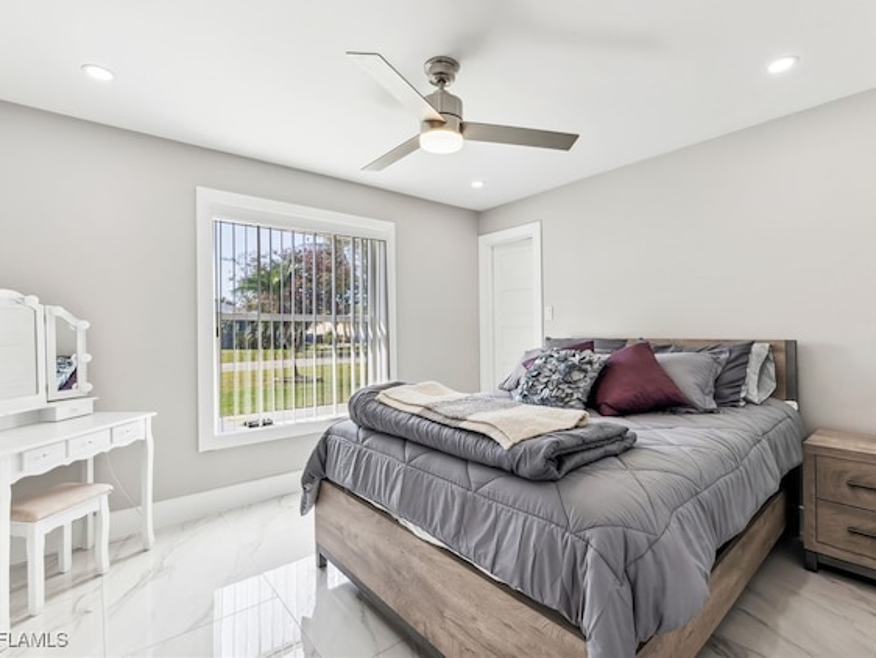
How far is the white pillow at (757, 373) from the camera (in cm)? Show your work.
Edge pixels: (767, 342), (755, 404)
True size ≈ 36.5 cm
Apparent size = √((767 - 755)² + (404 - 342)²) = 63 px
Focal length ≈ 440 px
Depth = focal length · true size / apparent size = 440 · 36.5 / 63 = 254.9 cm
